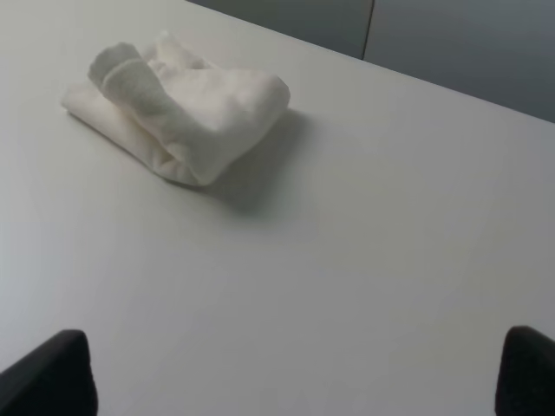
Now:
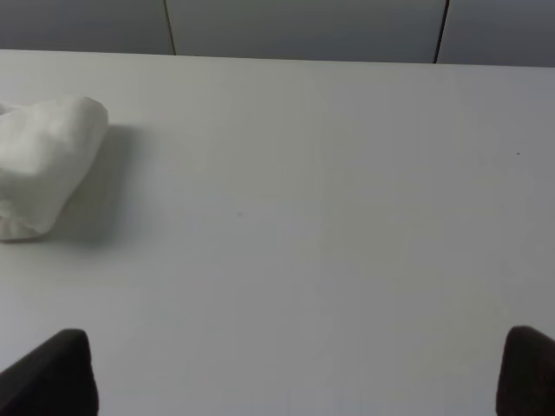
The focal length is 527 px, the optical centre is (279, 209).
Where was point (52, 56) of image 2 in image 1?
[256, 31]
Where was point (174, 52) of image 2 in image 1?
[362, 58]
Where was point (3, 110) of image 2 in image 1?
[202, 66]
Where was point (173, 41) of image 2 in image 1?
[366, 47]
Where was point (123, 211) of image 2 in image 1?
[274, 190]
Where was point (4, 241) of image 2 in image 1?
[167, 180]
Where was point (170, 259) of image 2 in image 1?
[301, 249]
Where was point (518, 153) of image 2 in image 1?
out of view
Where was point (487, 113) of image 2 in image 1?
out of view
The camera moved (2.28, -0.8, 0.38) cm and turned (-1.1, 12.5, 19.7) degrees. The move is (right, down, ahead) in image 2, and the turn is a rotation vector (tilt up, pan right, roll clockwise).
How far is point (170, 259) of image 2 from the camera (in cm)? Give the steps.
In image 1: (301, 249)
Lens distortion: small
With the camera's turn undone = (301, 249) rotated by (1.1, -12.5, -19.7) degrees = (198, 249)
Parallax in x = 198 - 170 = 28 px
Pixels from centre = 198 - 279 = -81 px
Depth = (focal length * move right - pixels from centre * move ahead) / parallax = (527 * 2.28 - (-81) * 0.38) / 28 = (1201.56 - (-30.78)) / 28 = 1232.34 / 28 = 44.0 cm
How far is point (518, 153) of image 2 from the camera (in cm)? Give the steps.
In image 1: out of view, so can't triangulate
Depth ≈ 52.0 cm
